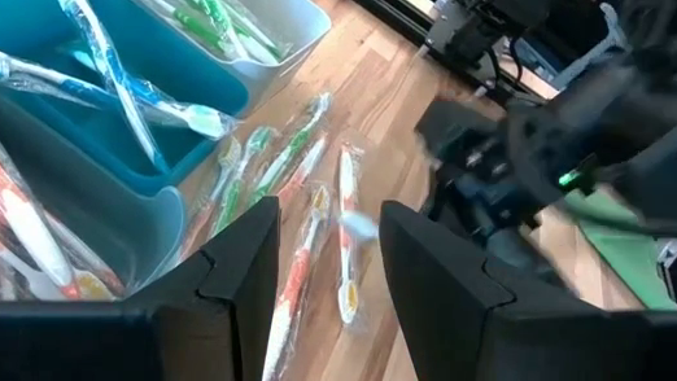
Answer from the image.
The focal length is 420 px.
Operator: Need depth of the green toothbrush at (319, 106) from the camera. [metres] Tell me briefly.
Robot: 0.455 m from the camera.
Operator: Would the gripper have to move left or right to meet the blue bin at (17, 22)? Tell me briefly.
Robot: From what I can see, left.
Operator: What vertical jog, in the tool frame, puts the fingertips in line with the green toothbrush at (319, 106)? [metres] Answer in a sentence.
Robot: The gripper's vertical error to the green toothbrush at (319, 106), expressed in its own frame, is 0.055 m down.
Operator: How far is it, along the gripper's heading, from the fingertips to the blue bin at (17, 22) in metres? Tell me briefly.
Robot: Around 0.244 m to go.
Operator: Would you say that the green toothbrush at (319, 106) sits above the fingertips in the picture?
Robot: Yes.
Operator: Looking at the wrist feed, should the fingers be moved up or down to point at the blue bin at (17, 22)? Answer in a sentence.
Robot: Head up to aim at the blue bin at (17, 22).
